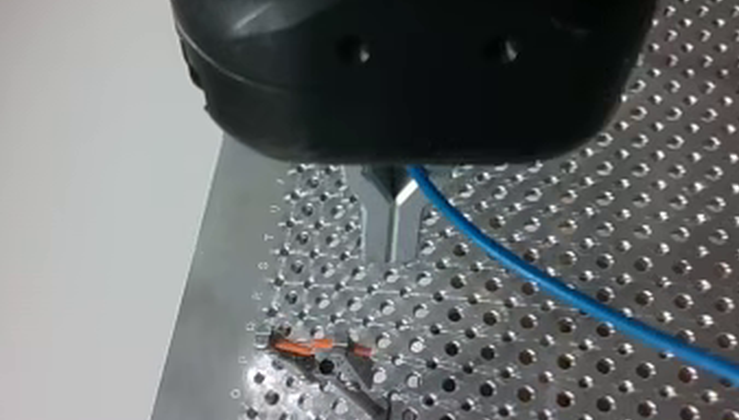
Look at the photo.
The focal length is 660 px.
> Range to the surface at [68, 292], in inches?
Roughly 48.0 inches.
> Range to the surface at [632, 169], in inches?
Roughly 16.0 inches.
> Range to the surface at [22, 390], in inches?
Roughly 45.5 inches.
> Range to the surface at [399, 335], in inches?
Roughly 15.2 inches.
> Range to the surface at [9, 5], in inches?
Roughly 61.0 inches.
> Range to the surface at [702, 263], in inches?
Roughly 14.8 inches.
